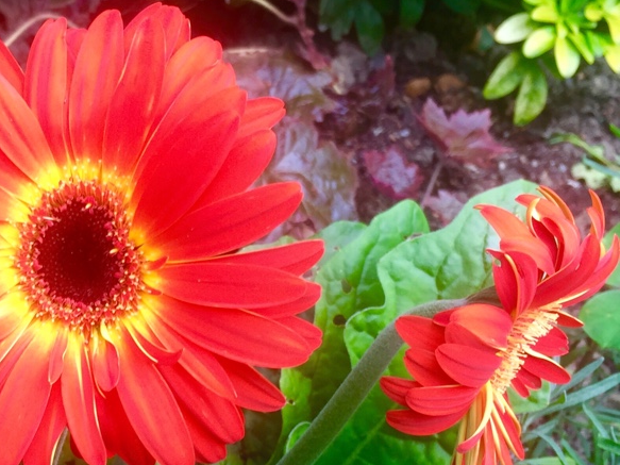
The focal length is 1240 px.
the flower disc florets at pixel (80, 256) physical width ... 28 millimeters
